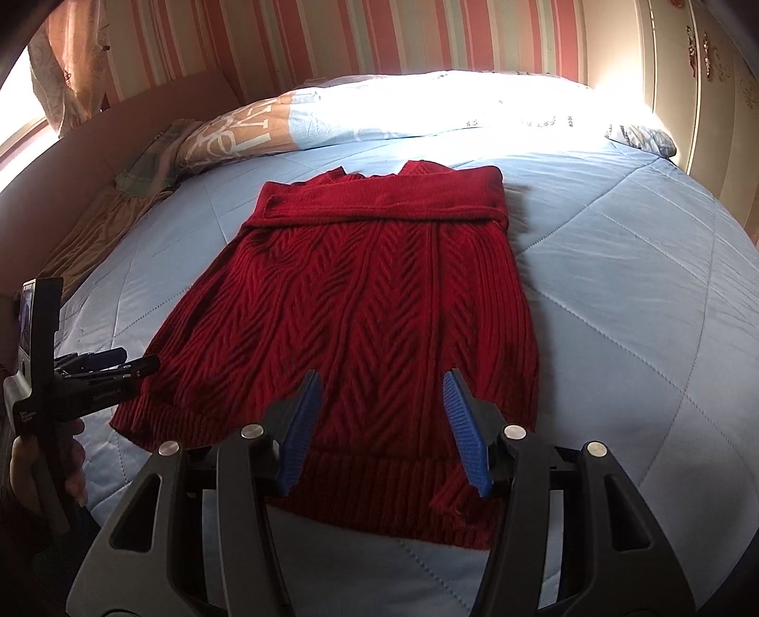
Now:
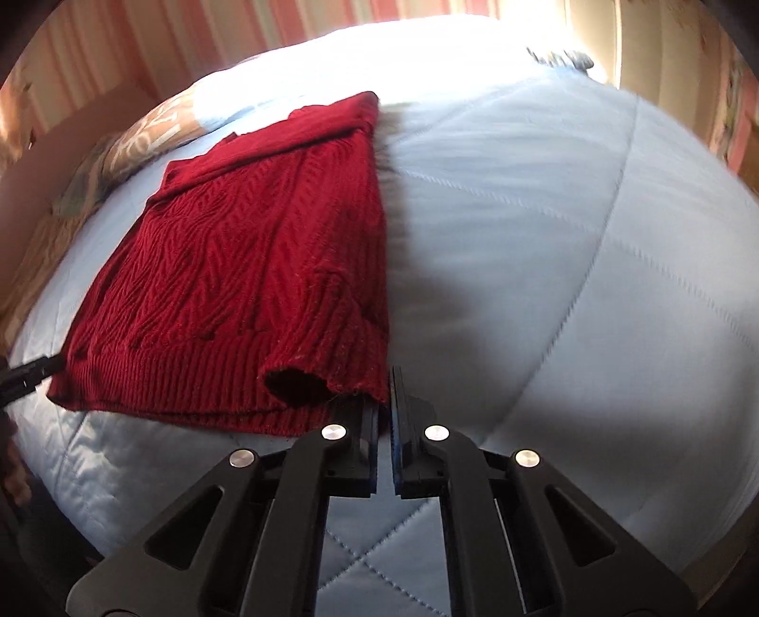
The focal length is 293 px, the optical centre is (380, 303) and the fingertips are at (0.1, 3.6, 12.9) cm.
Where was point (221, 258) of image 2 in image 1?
[373, 357]
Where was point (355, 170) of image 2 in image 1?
[506, 285]
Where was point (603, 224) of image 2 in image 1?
[686, 384]
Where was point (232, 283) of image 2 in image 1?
[393, 394]
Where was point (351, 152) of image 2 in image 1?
[493, 252]
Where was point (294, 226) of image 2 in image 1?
[461, 349]
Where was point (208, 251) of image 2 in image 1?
[354, 340]
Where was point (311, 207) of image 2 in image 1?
[472, 326]
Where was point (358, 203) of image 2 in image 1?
[518, 339]
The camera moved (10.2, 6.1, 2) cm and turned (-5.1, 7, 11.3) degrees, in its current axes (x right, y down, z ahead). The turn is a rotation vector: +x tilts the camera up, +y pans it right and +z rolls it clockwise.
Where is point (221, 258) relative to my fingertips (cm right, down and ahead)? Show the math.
Same point in image 1: (373, 357)
Lens distortion: too large to triangulate
Depth by eye ≈ 21.0 cm
Right of the camera ≈ -12.8 cm
Down from the camera ≈ -3.7 cm
From the fingertips = (right, down, depth) - fingertips = (-12.8, -3.7, 21.0) - (0.1, 3.6, 12.9) = (-12.9, -7.3, 8.1) cm
Between the fingers? no
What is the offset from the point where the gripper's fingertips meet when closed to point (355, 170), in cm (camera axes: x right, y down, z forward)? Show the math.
Same point in image 1: (506, 285)
Lens distortion: too large to triangulate
Depth by eye ≈ 24.9 cm
Right of the camera ≈ -2.3 cm
Down from the camera ≈ -12.3 cm
From the fingertips = (right, down, depth) - fingertips = (-2.3, -12.3, 24.9) - (0.1, 3.6, 12.9) = (-2.4, -15.9, 12.0) cm
Between the fingers? no
